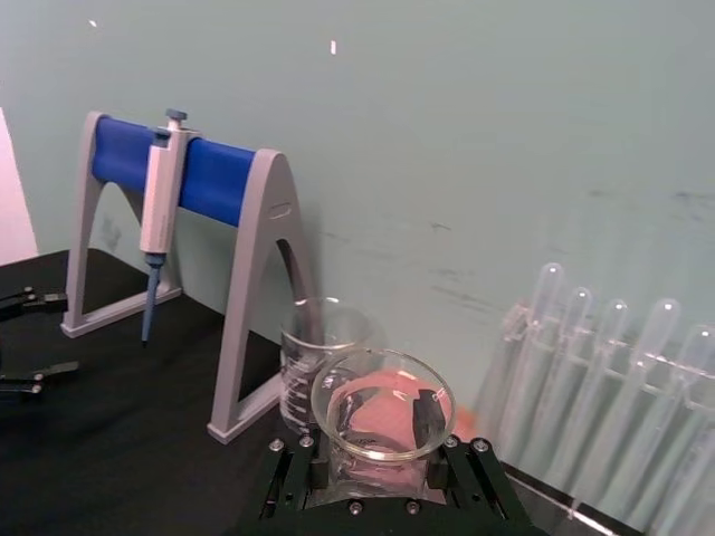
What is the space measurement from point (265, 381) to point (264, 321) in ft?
0.33

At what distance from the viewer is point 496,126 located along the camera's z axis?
0.34 metres

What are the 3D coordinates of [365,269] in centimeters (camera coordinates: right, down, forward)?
(1.2, 0.1, 46.7)

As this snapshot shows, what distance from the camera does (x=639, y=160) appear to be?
0.30 m

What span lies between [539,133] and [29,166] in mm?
996

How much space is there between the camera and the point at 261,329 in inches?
23.74

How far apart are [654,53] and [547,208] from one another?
0.385 feet

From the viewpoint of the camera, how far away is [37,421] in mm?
430

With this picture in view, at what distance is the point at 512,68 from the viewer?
32.5 cm

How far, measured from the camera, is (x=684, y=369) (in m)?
0.30

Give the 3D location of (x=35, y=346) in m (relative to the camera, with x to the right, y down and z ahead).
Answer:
(-0.392, 0.096, 0.535)

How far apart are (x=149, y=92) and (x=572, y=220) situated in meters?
0.55

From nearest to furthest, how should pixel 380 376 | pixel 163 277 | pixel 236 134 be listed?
pixel 380 376
pixel 236 134
pixel 163 277

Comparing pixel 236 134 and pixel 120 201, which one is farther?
pixel 120 201

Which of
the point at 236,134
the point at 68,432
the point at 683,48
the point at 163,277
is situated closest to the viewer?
the point at 683,48

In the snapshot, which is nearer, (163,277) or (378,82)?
(378,82)

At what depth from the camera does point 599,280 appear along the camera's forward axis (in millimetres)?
335

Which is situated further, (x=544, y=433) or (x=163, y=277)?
(x=163, y=277)

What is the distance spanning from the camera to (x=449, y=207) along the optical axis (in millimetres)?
389

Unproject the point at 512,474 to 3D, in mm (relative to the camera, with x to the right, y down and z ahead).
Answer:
(152, 198, 420)

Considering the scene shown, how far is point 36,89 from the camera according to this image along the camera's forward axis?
77.3 centimetres

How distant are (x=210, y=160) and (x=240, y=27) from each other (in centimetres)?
16.4

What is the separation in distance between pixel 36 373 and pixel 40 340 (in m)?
0.26
